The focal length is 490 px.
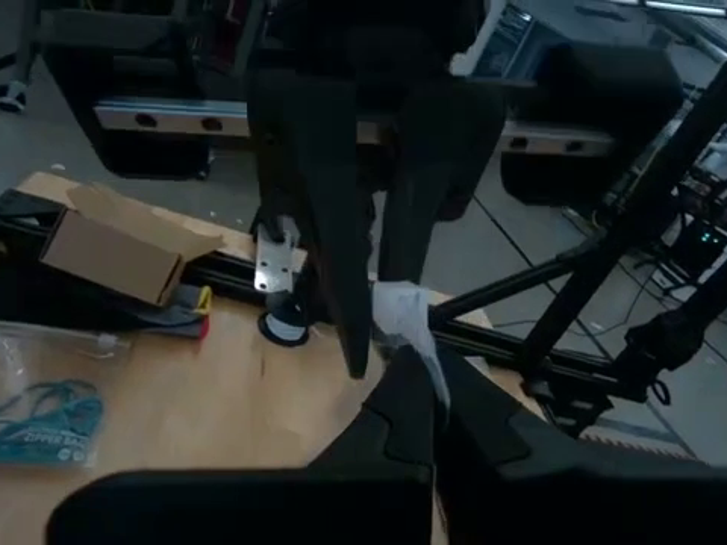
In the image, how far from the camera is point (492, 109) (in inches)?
5.54

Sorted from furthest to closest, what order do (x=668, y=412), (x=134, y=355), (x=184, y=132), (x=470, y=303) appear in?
(x=668, y=412) > (x=470, y=303) > (x=134, y=355) > (x=184, y=132)

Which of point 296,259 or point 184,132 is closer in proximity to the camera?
point 184,132

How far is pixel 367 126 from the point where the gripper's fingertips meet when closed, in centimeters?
8.5

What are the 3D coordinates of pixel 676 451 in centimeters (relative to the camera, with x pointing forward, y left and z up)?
(229.6, -152.2, -87.4)

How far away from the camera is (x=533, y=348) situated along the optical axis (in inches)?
30.06

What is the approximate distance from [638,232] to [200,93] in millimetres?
653

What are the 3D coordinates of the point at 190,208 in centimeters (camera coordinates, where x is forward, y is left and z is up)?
(229.4, 79.8, 29.7)

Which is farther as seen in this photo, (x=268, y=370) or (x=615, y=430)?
(x=615, y=430)

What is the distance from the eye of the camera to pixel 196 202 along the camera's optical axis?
236.7 cm

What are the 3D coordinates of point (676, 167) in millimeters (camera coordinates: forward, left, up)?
(611, -402, 135)

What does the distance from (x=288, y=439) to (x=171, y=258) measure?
0.670 feet

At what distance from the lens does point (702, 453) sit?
238.9cm

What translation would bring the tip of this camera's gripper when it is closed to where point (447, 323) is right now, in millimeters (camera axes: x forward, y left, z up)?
(658, -118, -60)

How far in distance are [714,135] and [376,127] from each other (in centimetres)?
62.5

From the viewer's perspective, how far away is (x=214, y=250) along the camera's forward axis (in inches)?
26.50

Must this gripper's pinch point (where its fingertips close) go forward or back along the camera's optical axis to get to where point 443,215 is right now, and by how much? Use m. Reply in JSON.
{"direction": "forward", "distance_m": 0.057}

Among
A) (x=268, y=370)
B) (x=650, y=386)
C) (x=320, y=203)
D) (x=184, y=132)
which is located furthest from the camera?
(x=650, y=386)

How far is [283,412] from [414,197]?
0.41m

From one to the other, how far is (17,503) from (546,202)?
385mm

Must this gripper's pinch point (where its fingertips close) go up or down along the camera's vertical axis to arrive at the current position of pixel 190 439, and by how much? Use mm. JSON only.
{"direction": "down", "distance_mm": 126}

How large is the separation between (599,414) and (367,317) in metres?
0.85

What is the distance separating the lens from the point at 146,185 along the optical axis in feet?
7.57

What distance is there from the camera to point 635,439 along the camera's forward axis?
2.23 m

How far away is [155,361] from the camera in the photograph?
491mm

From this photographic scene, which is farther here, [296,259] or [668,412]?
[668,412]

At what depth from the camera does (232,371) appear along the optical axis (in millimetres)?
523
